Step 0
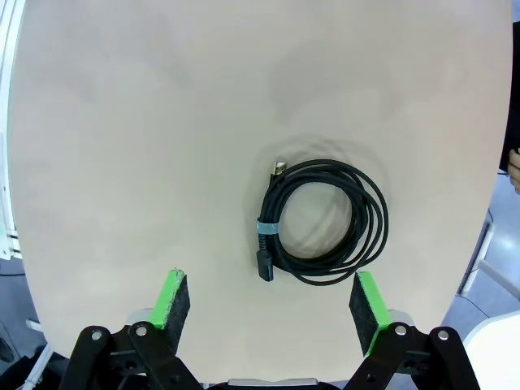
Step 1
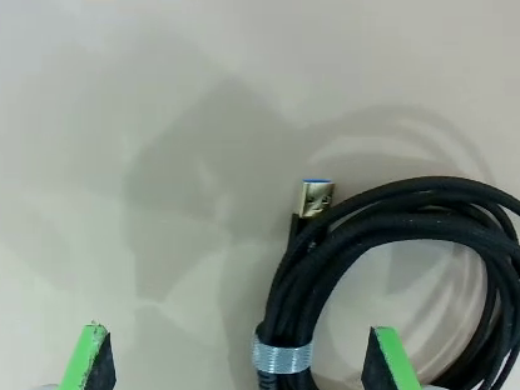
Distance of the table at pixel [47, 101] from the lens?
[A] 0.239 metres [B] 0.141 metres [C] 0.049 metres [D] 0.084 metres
B
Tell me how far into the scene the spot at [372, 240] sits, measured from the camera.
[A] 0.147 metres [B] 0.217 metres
A
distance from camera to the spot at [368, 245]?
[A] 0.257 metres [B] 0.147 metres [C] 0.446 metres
B
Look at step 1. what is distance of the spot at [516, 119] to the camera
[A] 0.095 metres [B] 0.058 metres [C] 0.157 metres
C
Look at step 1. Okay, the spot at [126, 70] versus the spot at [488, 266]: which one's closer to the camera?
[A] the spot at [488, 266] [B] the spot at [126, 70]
B
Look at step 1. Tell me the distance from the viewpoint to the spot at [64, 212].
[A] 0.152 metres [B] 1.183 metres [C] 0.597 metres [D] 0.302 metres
A
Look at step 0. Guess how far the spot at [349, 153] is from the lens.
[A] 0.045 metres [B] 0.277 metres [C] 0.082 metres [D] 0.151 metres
B
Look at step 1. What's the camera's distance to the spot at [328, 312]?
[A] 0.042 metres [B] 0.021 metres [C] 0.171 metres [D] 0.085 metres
C
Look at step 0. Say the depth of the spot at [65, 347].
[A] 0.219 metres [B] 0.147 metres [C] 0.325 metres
C
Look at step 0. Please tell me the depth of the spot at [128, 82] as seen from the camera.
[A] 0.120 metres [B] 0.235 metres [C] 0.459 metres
B
